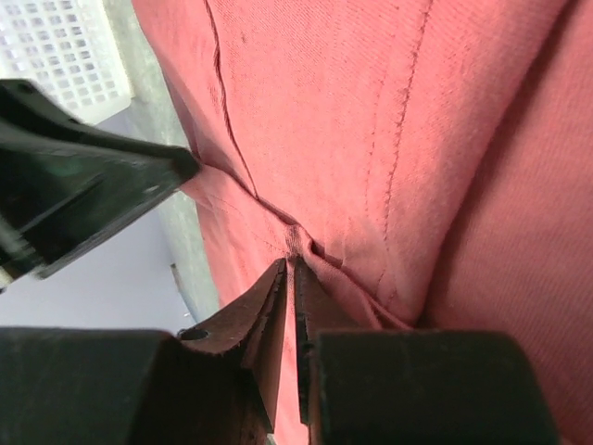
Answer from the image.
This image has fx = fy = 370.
[request] ok so the spot at pixel (x=184, y=275) and the spot at pixel (x=389, y=26), which one is further away from the camera in this shot
[reply] the spot at pixel (x=184, y=275)
[request] How far from the camera would you say the spot at pixel (x=341, y=157) is (inches)?
[reply] 4.0 in
[request] Estimate, in the real 3D scene, the distance from the spot at pixel (x=389, y=26) to the spot at pixel (x=341, y=157). Answer in inches.
[reply] 1.5 in
[request] How far is the spot at pixel (x=388, y=152) from where the picture was taken (inches)?
[reply] 3.3 in
[request] Looking at this photo, what's the depth of the spot at pixel (x=368, y=158) (inches)?
[reply] 3.6 in
